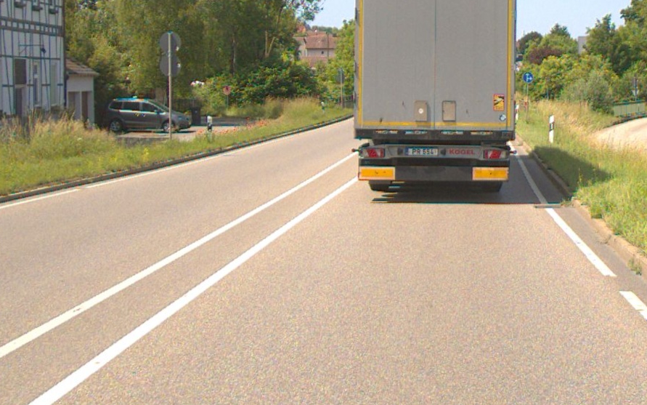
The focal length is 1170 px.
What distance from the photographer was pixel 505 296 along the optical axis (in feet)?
31.7

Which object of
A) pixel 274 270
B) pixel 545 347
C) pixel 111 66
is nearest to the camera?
pixel 545 347

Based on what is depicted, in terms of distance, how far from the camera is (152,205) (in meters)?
17.9

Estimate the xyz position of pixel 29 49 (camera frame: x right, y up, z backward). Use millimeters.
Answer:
(-12780, 6438, -52918)

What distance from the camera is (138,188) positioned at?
21.6 metres

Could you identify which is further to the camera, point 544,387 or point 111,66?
point 111,66

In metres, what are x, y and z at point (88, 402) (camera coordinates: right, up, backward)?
(-1.21, -0.99, -6.42)

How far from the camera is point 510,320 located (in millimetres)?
8539

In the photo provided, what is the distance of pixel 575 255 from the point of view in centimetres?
1217

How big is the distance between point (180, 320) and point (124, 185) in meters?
14.5

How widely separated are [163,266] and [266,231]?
3.10 metres

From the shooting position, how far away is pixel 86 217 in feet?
53.8

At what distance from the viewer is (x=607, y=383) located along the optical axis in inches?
255

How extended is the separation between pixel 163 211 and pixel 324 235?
12.4 feet

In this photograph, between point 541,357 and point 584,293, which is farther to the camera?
point 584,293

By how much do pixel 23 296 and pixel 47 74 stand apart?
4764cm

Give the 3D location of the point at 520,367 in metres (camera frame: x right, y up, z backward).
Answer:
(1.18, -0.94, -7.02)

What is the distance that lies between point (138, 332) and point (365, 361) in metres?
1.80

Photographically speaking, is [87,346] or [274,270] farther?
[274,270]

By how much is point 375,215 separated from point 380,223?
1.16 meters

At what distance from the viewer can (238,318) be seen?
28.7ft

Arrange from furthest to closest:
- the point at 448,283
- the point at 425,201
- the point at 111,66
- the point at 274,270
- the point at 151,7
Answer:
the point at 151,7, the point at 111,66, the point at 425,201, the point at 274,270, the point at 448,283

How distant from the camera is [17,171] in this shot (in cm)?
2109
